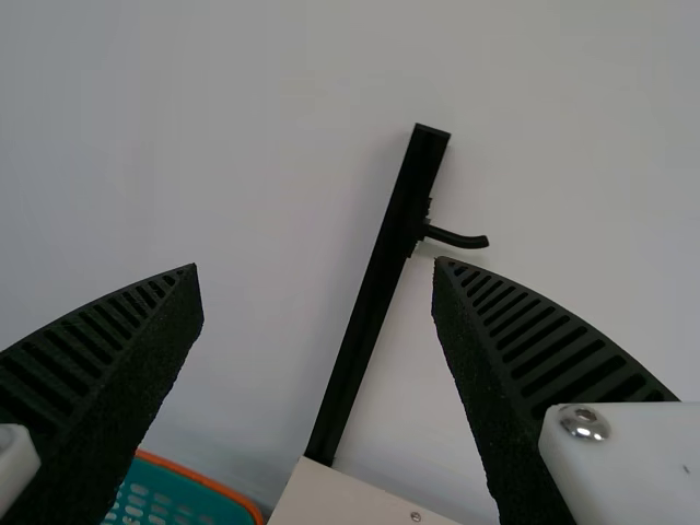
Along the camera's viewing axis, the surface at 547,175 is 47.8 cm out.
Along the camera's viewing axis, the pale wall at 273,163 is 53.0 cm out.
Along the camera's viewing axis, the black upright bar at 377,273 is 50.3 cm out.
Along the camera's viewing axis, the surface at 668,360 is 51.2 cm out.
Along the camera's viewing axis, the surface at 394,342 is 57.2 cm out.
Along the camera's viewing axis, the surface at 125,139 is 55.6 cm out.
